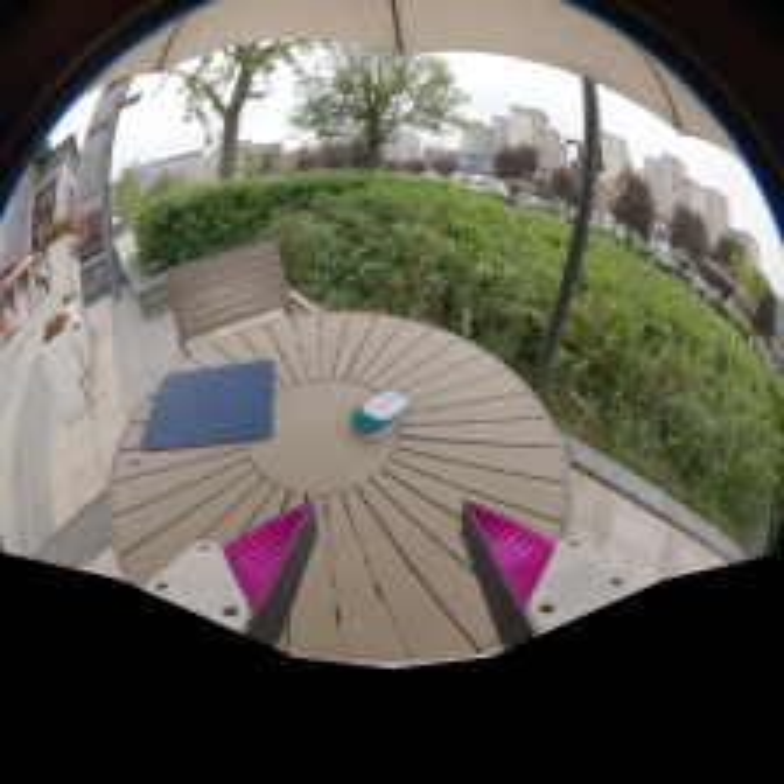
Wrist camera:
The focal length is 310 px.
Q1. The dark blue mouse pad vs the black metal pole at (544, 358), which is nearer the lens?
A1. The dark blue mouse pad

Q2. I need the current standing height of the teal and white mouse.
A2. 30 mm

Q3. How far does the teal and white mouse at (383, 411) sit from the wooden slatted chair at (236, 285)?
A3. 899 mm

